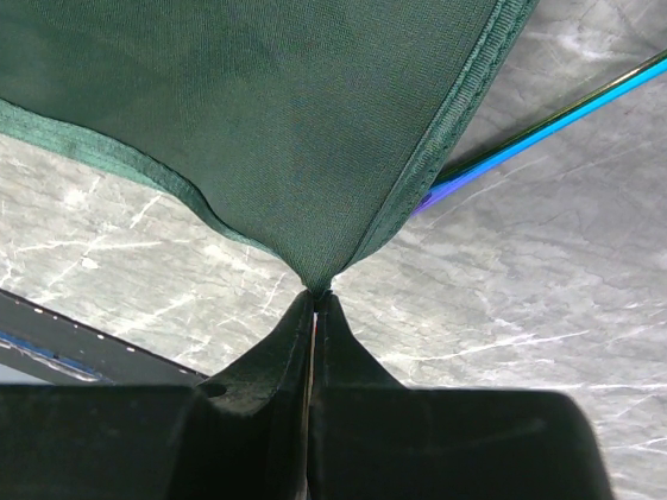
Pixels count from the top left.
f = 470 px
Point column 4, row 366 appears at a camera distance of 37.3 cm.
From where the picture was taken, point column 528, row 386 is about 24.6 cm away.
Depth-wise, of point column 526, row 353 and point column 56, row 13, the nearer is point column 56, row 13.
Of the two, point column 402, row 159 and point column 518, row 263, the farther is point column 518, row 263.
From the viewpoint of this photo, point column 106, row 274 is 25.3 cm away.
